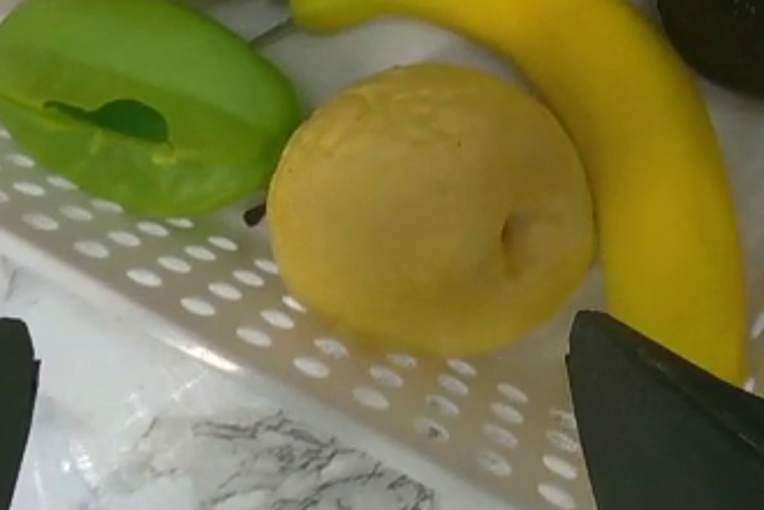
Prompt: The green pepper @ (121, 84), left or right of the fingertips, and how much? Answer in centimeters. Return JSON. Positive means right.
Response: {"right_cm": -4.7}

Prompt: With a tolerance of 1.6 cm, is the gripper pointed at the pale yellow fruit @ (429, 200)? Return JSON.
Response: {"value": false}

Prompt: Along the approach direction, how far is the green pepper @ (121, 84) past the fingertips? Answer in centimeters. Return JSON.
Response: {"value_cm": 9.3}

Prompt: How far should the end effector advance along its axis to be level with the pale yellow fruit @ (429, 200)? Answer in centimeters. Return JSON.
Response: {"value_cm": 4.5}

